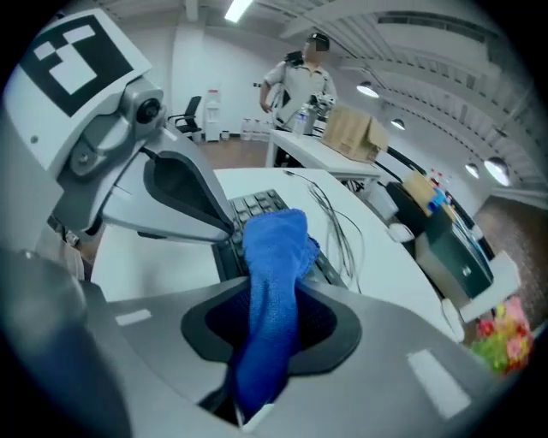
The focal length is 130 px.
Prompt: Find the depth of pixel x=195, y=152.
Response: 0.100 m

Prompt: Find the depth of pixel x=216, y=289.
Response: 0.071 m

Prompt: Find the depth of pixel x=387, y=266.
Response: 0.196 m

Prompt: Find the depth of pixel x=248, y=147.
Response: 2.643 m

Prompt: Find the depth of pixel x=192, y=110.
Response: 1.596 m

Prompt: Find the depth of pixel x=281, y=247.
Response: 0.102 m

